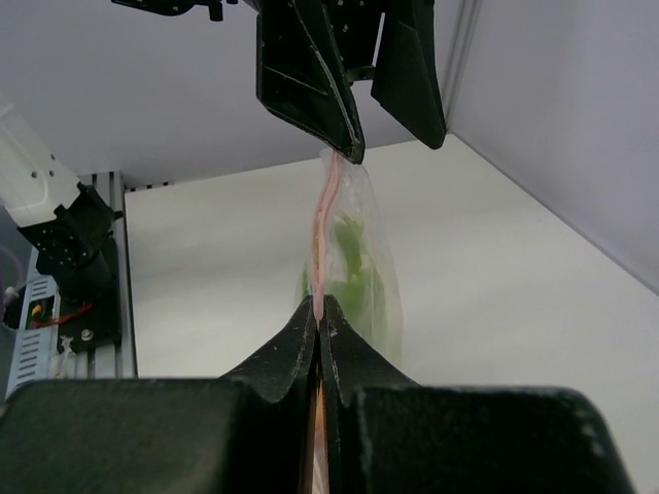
Would you say pixel 534,364 lies more than 90 centimetres from where the camera is? No.
Camera-to-pixel 146,258 range? Tell me briefly. Close to 60.1 centimetres.
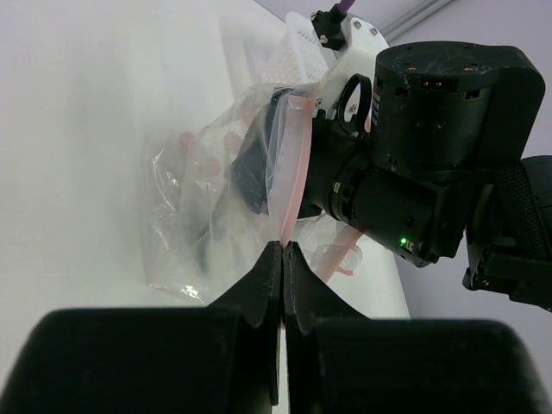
Would you say pixel 84,228 lies more than 60 centimetres from where the camera is? No.
Camera-to-pixel 332,153 range? Tell me briefly. Close to 22.2 centimetres.
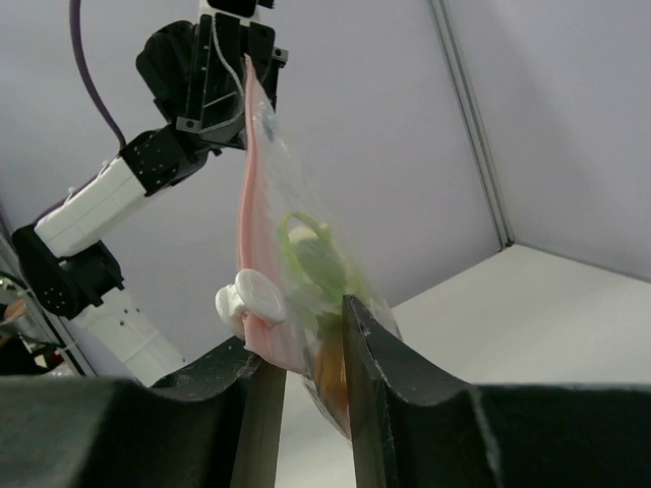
Would you say pixel 19,144 lies more than 30 centimetres from where the camera is? Yes.
Camera-to-pixel 104,72 range? Tell me briefly. Close to 73.9 centimetres.
